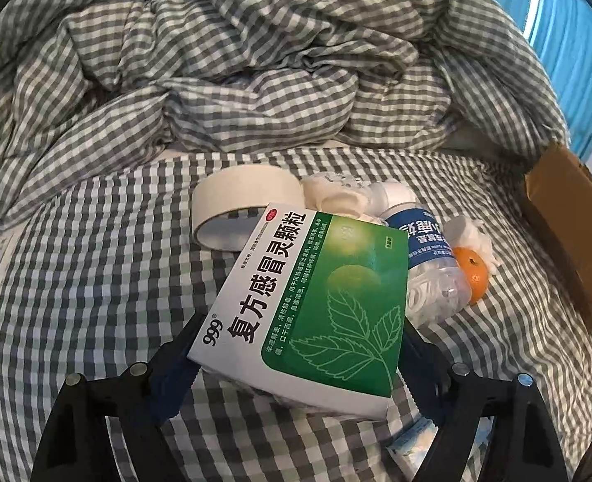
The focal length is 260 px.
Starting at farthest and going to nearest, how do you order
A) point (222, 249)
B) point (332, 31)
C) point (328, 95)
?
point (328, 95), point (332, 31), point (222, 249)

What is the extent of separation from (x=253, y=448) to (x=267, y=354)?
0.086 meters

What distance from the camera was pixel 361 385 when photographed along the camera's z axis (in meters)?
0.072

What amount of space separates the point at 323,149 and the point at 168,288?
0.812 feet

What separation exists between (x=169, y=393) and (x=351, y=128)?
37.4 cm

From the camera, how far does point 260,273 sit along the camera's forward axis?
4.05 inches

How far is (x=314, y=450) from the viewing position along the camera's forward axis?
113mm

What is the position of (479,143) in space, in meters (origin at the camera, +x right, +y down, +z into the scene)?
(0.354, -0.192, 0.373)

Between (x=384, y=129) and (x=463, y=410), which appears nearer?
(x=463, y=410)

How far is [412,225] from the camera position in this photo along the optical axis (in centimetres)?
17.7

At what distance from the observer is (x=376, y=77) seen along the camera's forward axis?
30.6 cm

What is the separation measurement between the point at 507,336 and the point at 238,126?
0.371 m

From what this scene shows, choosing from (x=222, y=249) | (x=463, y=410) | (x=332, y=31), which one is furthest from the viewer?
(x=332, y=31)

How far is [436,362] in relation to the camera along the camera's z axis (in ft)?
0.228

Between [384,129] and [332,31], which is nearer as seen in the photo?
[332,31]

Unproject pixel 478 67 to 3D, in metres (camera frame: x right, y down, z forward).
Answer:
(0.282, -0.273, 0.249)

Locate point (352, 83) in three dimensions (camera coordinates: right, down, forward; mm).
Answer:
(74, -211, 289)

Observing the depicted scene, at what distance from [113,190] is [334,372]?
280mm

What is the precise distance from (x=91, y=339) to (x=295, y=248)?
0.552 ft

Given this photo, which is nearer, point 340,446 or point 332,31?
point 340,446

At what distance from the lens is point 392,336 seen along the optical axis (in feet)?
0.270

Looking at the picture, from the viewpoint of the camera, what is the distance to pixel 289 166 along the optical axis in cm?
28.6

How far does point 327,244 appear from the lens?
0.362 feet
